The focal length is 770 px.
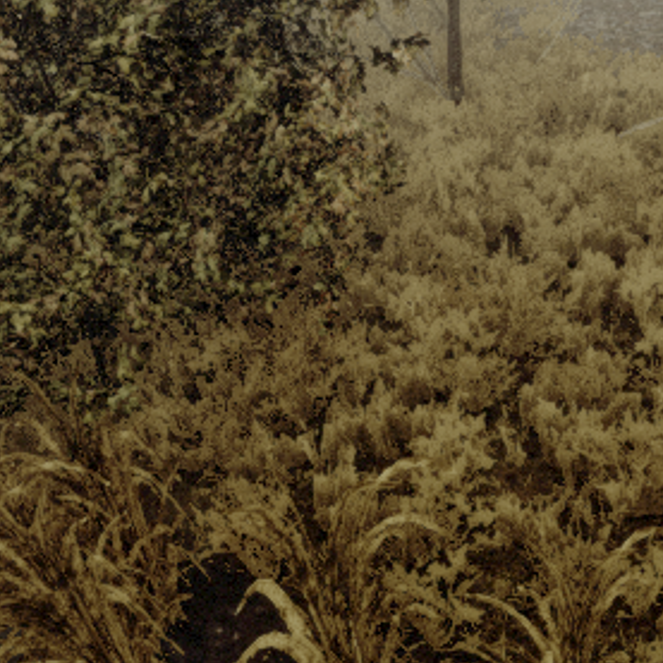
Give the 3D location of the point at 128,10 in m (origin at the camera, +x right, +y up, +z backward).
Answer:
(-1.02, 1.58, -3.66)

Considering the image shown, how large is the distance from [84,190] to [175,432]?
5.58ft

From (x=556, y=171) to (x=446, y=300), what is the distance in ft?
7.46

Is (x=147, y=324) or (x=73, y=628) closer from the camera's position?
(x=73, y=628)

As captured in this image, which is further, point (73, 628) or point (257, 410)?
point (257, 410)

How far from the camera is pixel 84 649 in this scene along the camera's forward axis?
3.32 metres

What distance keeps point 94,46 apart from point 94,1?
40cm

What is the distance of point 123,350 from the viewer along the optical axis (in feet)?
15.7

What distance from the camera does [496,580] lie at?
4.19 m

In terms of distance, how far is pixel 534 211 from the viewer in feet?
22.2

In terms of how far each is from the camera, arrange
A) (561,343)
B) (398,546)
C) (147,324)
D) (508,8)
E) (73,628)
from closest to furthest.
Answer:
(73,628), (398,546), (147,324), (561,343), (508,8)

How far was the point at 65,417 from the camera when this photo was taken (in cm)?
525

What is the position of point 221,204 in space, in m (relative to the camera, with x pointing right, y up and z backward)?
(-0.80, 0.88, -5.28)

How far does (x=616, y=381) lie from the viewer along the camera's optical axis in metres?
4.92

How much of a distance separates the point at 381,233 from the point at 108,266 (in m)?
3.10

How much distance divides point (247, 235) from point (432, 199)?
2744 mm

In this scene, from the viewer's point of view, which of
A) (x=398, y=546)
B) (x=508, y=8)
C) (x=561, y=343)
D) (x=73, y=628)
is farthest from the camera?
(x=508, y=8)

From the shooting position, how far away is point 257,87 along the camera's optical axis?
4.48 meters

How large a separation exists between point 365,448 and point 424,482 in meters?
1.10

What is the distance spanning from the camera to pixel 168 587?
4.17 meters

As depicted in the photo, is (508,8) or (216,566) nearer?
(216,566)

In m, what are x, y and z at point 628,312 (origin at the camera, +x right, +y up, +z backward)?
(2.12, 0.14, -6.02)

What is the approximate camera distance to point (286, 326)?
577 cm
